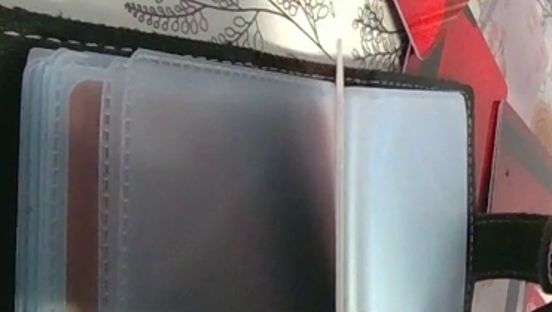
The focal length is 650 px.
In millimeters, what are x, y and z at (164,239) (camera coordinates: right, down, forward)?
(-16, 12, 95)

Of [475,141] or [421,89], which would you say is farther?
[475,141]

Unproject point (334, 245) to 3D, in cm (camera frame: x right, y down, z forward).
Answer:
(1.2, 1.8, 12.8)

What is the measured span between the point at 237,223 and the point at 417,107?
0.239 ft

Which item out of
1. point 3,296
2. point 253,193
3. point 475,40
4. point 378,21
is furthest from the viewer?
point 475,40

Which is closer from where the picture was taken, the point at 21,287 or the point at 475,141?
the point at 21,287

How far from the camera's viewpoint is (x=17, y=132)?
83 mm

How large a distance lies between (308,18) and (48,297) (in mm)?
84

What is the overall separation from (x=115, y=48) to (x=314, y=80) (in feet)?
0.151

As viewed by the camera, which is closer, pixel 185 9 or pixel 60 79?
pixel 60 79

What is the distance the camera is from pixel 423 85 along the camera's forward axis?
168mm

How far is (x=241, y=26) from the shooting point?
124 millimetres

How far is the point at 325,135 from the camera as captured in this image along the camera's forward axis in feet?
0.418

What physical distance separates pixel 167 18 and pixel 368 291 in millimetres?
78

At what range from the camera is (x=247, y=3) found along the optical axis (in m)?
0.126

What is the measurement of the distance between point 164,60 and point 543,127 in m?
0.228

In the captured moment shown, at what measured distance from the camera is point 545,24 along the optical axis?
11.22 inches

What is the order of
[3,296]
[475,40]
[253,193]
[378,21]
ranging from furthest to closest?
1. [475,40]
2. [378,21]
3. [253,193]
4. [3,296]

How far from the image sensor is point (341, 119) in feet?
0.433

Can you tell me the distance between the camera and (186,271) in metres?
0.098

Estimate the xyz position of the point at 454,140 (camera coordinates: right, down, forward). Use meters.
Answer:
(0.050, -0.004, 0.176)

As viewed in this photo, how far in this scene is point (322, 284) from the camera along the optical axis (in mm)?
125
